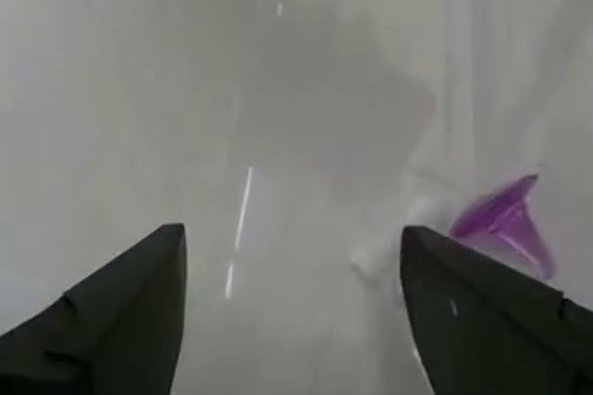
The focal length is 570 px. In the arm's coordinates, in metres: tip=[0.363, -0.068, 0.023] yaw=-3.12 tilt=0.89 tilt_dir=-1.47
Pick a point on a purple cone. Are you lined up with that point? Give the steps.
Purple cone: at (502, 220)
Spot straight below the gripper: (299, 291)
Offset right in the image ~ 0.048 m
Offset up in the image ~ 0.015 m
Image right, in the arm's axes = (cos(yaw), sin(yaw)) = (cos(-3.12), sin(-3.12)) = (-1.000, -0.022)
Image up, in the arm's axes = (-sin(yaw), cos(yaw)) = (0.022, -1.000)
Move = offset right * image right + offset up * image up = 0.048 * (-1.000, -0.022) + 0.015 * (0.022, -1.000) = (-0.048, -0.016) m
Goal = tip + move = (0.363, -0.068) + (-0.048, -0.016) = (0.315, -0.084) m
Distance to move = sqrt((-0.048)**2 + (-0.016)**2) = 0.051 m
Lined up (within 0.02 m)? 0.051 >= 0.02, so no
